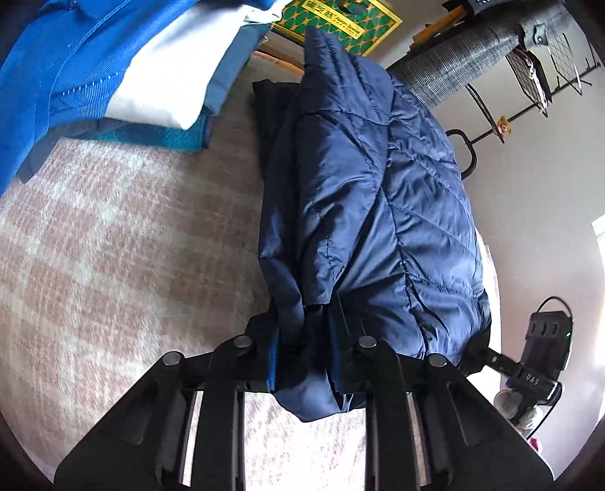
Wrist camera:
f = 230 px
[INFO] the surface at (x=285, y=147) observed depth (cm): 14
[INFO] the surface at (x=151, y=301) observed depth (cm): 11
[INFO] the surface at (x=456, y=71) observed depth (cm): 45
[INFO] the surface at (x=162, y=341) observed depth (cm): 10
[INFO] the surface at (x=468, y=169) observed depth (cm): 83
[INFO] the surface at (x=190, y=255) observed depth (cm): 13
